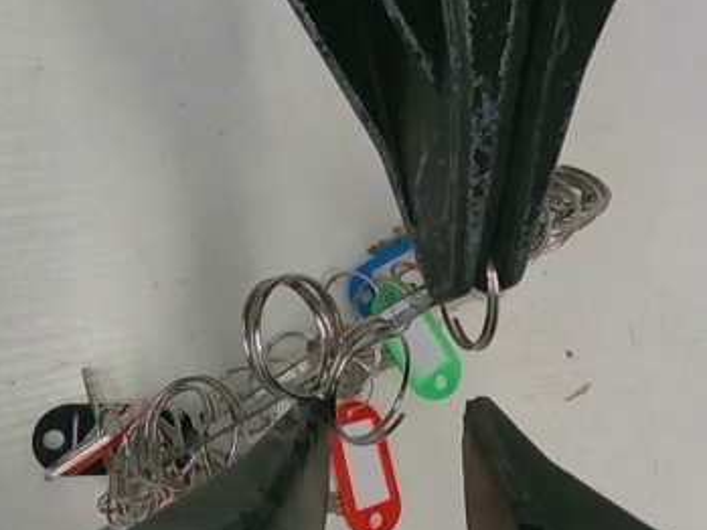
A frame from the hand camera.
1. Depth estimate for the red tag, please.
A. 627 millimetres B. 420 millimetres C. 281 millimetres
C
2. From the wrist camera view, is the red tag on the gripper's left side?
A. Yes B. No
A
